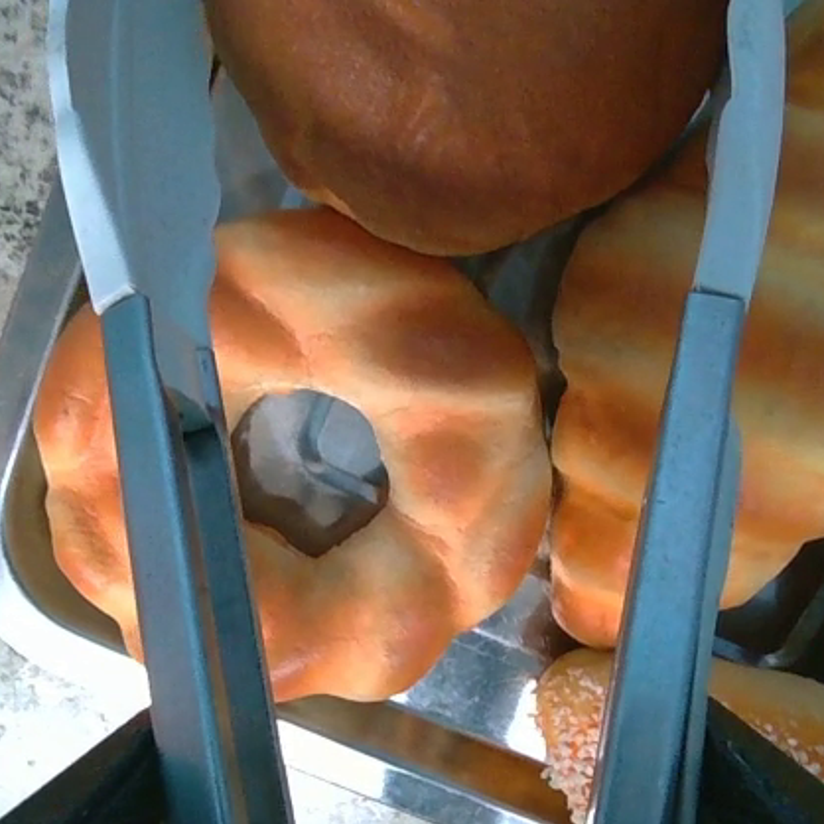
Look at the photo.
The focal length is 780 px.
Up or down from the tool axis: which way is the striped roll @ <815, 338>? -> For pointing at the striped roll @ <815, 338>, the required vertical shift in the gripper frame is up.
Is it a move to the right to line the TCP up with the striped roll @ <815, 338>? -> yep
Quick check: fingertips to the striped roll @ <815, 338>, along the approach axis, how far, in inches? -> Around 1.9 inches to go.
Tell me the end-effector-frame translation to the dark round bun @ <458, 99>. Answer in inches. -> It's 0.1 inches to the right, 2.7 inches up and 2.4 inches forward.
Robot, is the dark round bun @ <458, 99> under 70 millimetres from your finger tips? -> nope
